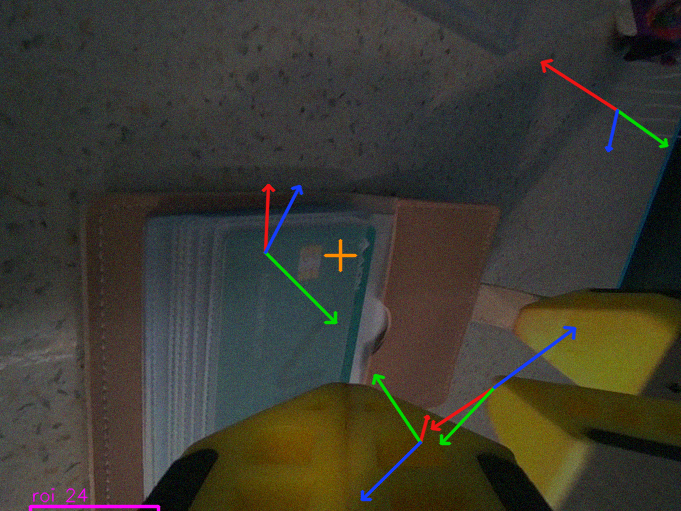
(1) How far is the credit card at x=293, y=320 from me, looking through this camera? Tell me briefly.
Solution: 0.130 metres.
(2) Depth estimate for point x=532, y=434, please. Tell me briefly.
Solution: Point x=532, y=434 sits about 0.125 metres away.
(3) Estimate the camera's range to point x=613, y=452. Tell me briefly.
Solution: 0.106 metres, roughly.
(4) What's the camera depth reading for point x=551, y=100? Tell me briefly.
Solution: Somewhere near 0.237 metres.
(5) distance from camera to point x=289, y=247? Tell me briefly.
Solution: Maybe 0.120 metres.
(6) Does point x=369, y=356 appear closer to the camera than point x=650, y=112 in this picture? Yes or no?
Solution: yes
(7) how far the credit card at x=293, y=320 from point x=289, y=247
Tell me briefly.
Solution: approx 0.025 metres
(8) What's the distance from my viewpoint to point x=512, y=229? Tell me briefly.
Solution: It's about 0.257 metres away.
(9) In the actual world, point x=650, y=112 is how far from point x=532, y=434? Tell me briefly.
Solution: About 0.400 metres apart.
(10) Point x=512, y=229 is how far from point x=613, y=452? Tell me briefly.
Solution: 0.169 metres or so.
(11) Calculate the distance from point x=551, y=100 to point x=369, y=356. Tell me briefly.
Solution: Somewhere around 0.184 metres.
